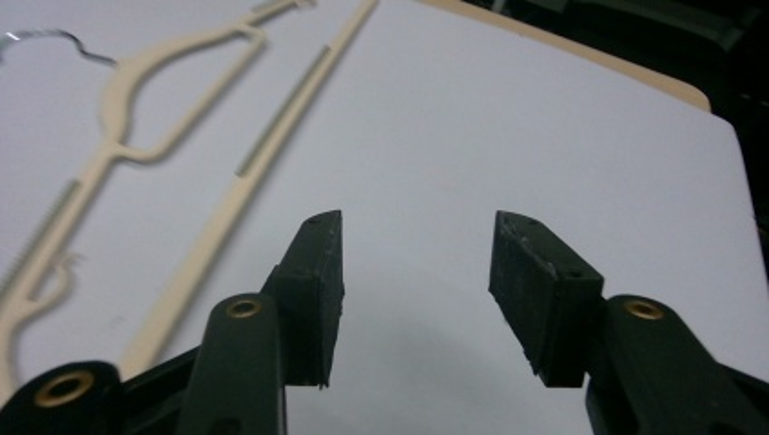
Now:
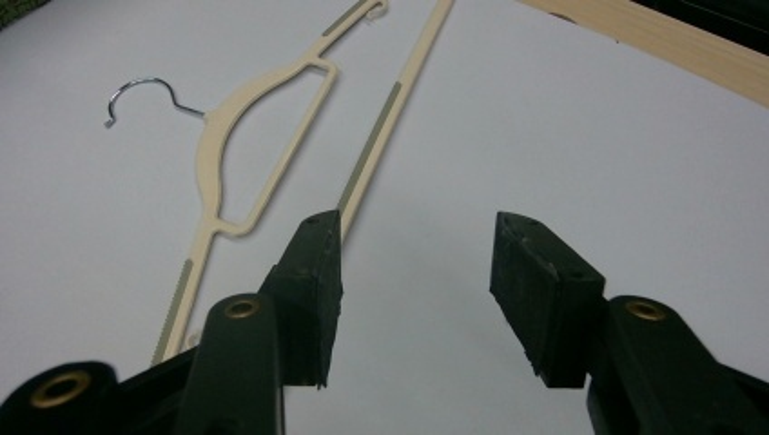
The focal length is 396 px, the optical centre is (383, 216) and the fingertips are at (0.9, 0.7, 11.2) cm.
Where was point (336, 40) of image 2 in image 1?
[266, 18]
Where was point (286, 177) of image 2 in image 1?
[205, 115]
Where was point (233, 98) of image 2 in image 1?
[151, 51]
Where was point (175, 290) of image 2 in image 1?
[50, 207]
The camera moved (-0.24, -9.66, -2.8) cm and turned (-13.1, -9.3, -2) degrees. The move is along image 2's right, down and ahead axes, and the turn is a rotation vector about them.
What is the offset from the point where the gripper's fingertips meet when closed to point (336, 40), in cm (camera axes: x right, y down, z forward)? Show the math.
In image 1: (266, 18)
Lens distortion: small
With the camera's turn undone = (266, 18) rotated by (13.1, 9.3, 2) degrees = (330, -106)
Shift in y = -106 − 40 = -146 px
Pixels from centre = -106 − 216 = -322 px
Depth = (focal length × move down − pixels from centre × move ahead) ÷ shift = (396 × (-9.66) − (-322) × (-2.8)) ÷ (-146) = (-3825.36 − 901.6) ÷ (-146) = -4726.96 ÷ (-146) = 32.4 cm
Right of the camera = (x − centre x) × depth ÷ focal length = (336 − 383) × 32.4 ÷ 396 = -3.8 cm
Down from the camera = (y − centre y) × depth ÷ focal length = (40 − 216) × 32.4 ÷ 396 = -14.4 cm
Offset = (right, down, depth) − fingertips = (-3.8, -14.4, 32.4) − (0.9, 0.7, 11.2) = (-4.7, -15.1, 21.2) cm
Is that point where the fingertips would close? no
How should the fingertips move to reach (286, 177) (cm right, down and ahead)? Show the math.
In image 1: (205, 115)
Lens distortion: small
With the camera's turn undone = (205, 115) rotated by (13.1, 9.3, 2) degrees = (271, 15)
Shift in y = 15 − 177 = -162 px
Pixels from centre = 15 − 216 = -201 px
Depth = (focal length × move down − pixels from centre × move ahead) ÷ shift = (396 × (-9.66) − (-201) × (-2.8)) ÷ (-162) = (-3825.36 − 562.8) ÷ (-162) = -4388.16 ÷ (-162) = 27.1 cm
Right of the camera = (x − centre x) × depth ÷ focal length = (286 − 383) × 27.1 ÷ 396 = -6.6 cm
Down from the camera = (y − centre y) × depth ÷ focal length = (177 − 216) × 27.1 ÷ 396 = -2.7 cm
Offset = (right, down, depth) − fingertips = (-6.6, -2.7, 27.1) − (0.9, 0.7, 11.2) = (-7.5, -3.4, 15.9) cm
Is that point where the fingertips would close? no
